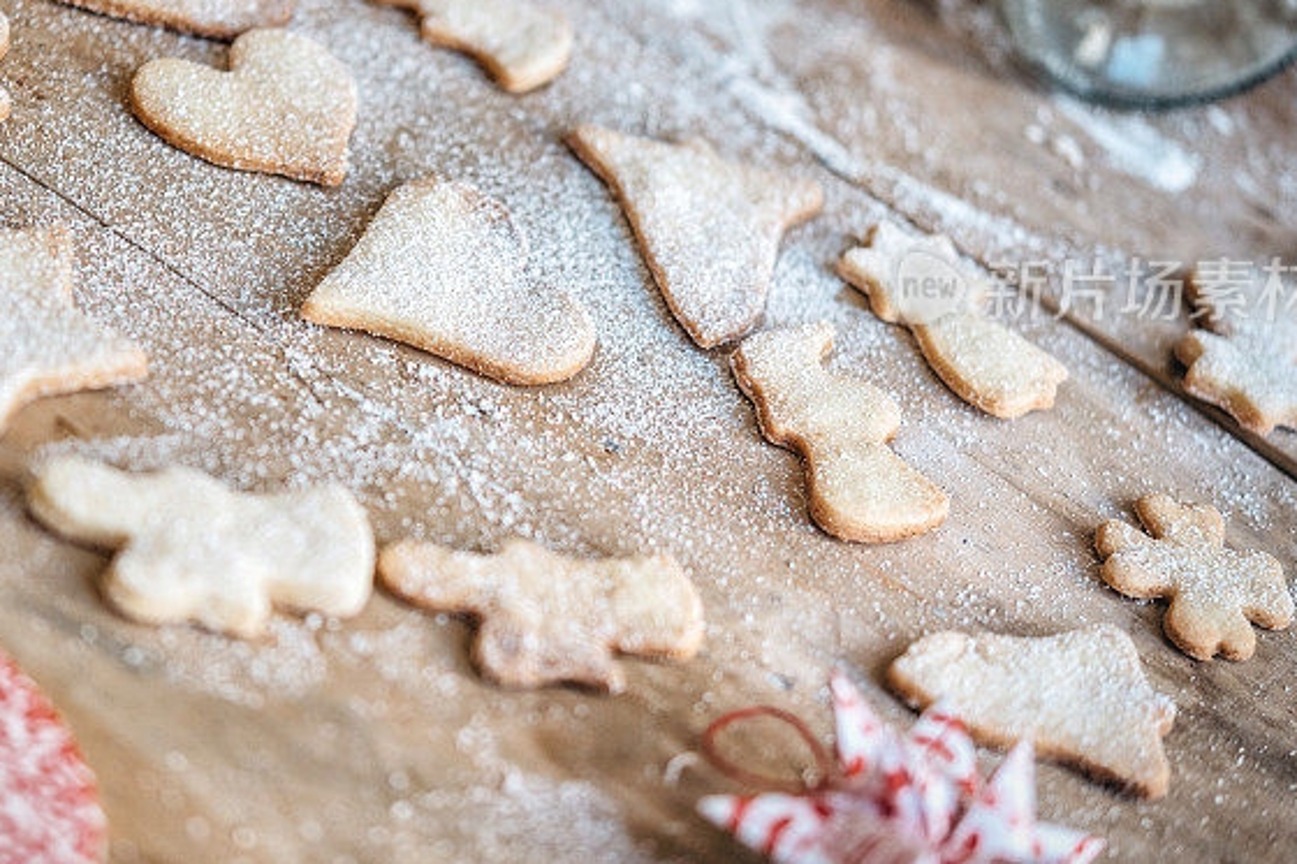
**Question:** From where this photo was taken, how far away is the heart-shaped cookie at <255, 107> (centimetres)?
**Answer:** I'd estimate 38 cm.

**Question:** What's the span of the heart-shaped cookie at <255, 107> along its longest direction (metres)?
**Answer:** Looks like 0.04 m.

